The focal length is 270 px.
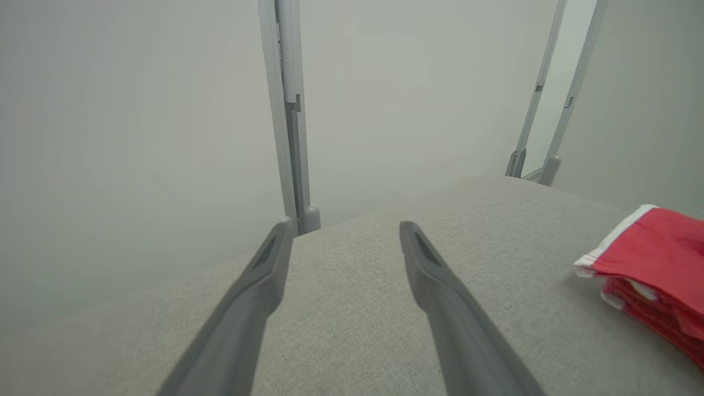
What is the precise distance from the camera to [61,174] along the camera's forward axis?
1.246ft

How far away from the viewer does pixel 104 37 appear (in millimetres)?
349

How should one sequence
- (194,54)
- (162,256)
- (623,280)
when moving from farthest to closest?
(162,256), (194,54), (623,280)

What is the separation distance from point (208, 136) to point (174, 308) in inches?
13.12

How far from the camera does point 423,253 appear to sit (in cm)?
9.0

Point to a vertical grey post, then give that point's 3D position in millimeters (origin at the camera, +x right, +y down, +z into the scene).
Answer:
(289, 110), at (-129, -209, 555)

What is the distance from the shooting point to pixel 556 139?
102.8cm

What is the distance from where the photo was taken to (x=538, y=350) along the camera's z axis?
0.662 feet

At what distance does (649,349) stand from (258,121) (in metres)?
0.602

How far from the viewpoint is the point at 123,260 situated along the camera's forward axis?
475 mm

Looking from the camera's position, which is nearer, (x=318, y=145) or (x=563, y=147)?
(x=318, y=145)

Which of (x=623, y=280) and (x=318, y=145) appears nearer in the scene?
(x=623, y=280)

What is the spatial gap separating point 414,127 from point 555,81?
68.4 centimetres

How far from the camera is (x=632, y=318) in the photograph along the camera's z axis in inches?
9.00

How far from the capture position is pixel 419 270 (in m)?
0.083

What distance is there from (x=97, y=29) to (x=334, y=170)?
1.554 ft

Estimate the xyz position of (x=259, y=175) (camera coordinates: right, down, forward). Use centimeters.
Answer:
(-19.4, -7.7, 56.8)

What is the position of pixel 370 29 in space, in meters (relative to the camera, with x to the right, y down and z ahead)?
(0.040, -0.390, 0.570)

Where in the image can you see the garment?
[655, 264]
